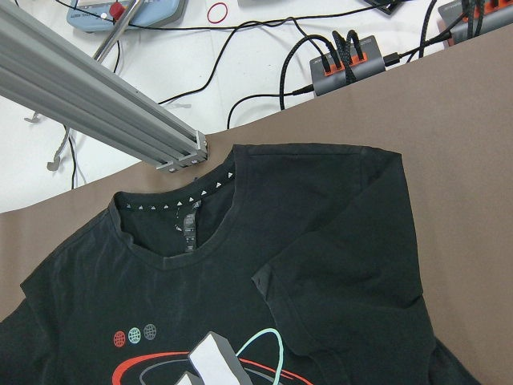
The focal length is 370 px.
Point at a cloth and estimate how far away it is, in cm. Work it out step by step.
Position in the image: (291, 240)
Edge pixels: (239, 146), (239, 347)
Apparent size = 347 - 146 = 201 px
True size ≈ 21.8 cm
Distance = focal length × true size / apparent size = 370 × 21.8 / 201 = 40.1 cm
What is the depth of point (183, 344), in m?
0.410
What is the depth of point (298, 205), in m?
0.394
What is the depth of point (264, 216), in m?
0.406
